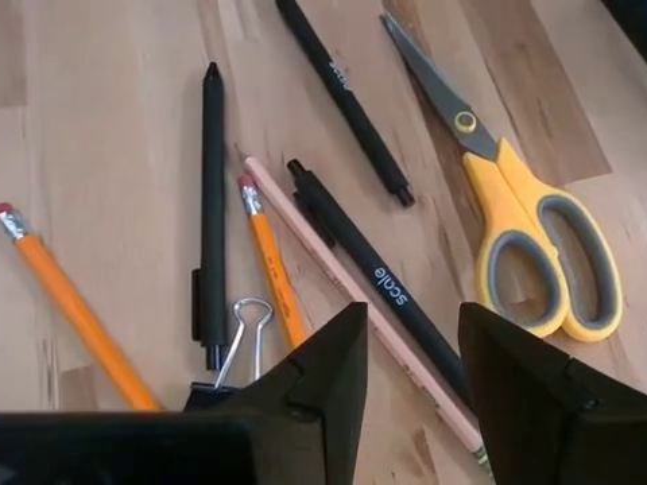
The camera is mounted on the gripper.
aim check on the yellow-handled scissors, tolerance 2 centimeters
nope
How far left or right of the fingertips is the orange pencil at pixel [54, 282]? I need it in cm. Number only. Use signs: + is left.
13.7
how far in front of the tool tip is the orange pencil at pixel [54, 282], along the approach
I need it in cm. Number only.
5.8
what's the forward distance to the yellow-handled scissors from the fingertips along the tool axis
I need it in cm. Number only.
9.6
